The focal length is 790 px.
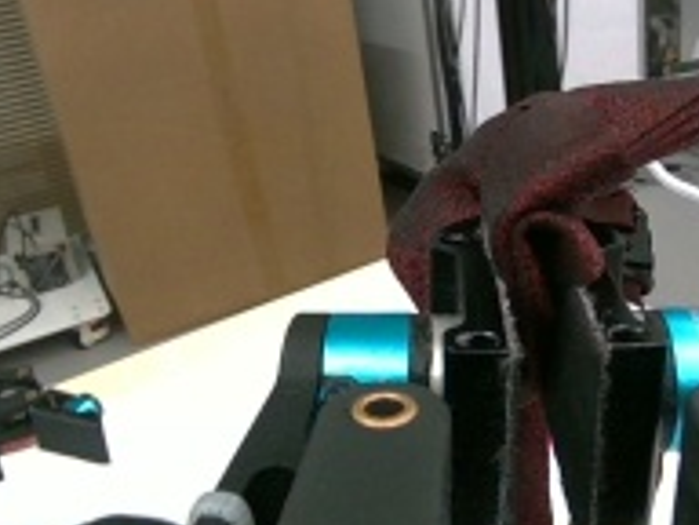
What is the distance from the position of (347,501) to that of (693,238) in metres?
2.41

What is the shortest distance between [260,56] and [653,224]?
1.28m

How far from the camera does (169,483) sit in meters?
0.50

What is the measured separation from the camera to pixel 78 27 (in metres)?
1.85

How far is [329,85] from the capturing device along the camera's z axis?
7.085 feet

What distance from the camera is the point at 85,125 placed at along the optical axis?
1925mm

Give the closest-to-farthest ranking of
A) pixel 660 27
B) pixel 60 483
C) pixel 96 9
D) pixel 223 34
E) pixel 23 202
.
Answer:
1. pixel 60 483
2. pixel 96 9
3. pixel 223 34
4. pixel 23 202
5. pixel 660 27

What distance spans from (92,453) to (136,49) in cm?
169.4

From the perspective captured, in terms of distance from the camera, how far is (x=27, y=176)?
2.67 m

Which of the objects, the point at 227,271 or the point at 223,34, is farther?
the point at 227,271

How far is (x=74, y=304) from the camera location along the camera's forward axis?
7.186ft

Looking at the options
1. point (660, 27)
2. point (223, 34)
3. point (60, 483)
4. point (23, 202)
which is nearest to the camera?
point (60, 483)

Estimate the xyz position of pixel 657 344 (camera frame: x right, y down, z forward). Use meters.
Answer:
(0.032, 0.008, 0.079)

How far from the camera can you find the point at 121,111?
76.85 inches

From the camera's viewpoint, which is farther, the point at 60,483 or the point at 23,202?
the point at 23,202

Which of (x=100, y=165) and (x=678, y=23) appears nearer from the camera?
(x=100, y=165)

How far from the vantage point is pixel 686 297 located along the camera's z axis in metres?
1.97

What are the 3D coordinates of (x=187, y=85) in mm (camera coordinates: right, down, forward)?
(-393, -435, 1996)

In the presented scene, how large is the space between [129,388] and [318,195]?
1627 mm

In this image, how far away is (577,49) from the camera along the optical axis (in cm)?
254.0

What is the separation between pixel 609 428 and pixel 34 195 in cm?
282.1

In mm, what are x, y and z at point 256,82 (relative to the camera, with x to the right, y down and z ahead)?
(-234, -465, 2071)

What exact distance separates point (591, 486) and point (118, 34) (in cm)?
197.2
